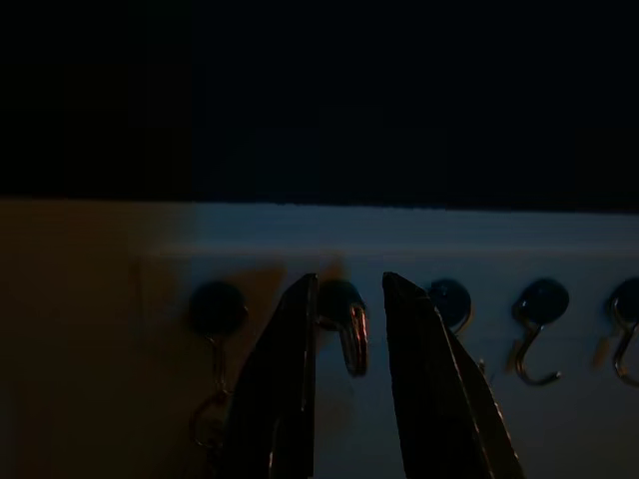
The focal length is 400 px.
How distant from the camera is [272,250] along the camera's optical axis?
12.3 cm

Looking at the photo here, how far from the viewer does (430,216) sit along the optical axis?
13.6 centimetres

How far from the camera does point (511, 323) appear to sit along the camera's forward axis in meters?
0.148

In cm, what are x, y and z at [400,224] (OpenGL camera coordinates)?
(2.7, 0.6, -13.3)

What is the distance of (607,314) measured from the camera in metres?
0.155

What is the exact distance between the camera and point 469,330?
0.473 feet

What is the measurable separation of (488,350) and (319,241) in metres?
0.078

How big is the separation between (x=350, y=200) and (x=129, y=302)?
0.246 feet

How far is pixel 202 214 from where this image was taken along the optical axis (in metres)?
0.122

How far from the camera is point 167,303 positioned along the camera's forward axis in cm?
12.1

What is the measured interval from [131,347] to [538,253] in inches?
5.58

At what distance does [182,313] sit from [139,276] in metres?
0.017

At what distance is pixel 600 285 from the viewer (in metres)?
0.152

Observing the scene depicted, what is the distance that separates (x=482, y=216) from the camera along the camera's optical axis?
0.140 m

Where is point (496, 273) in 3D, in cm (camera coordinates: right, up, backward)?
(6.3, -1.1, -14.1)

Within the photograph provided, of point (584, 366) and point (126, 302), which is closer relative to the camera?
point (126, 302)

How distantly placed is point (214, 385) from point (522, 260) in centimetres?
11.5

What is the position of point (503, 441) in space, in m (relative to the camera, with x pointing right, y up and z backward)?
(0.030, -0.032, -0.064)

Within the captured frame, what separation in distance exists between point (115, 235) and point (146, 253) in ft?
0.033
